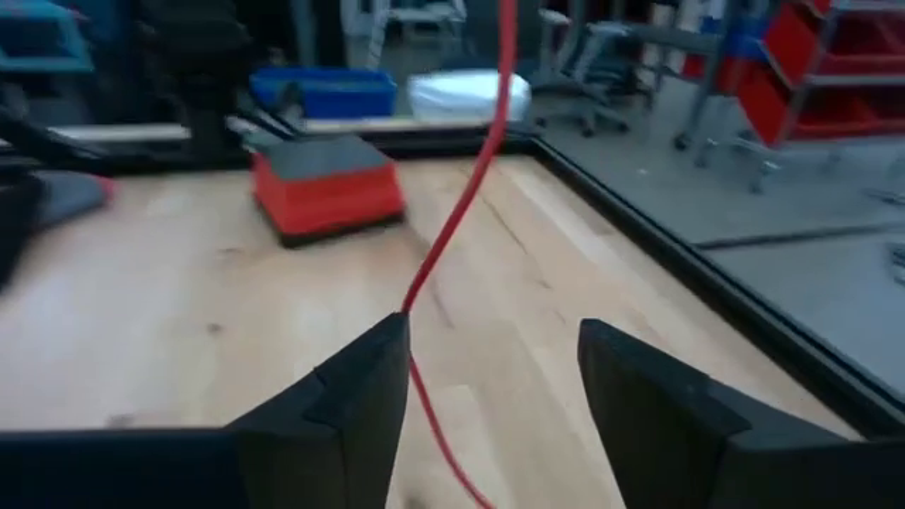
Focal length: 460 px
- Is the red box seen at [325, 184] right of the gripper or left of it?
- Left
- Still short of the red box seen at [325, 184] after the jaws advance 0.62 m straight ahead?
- No
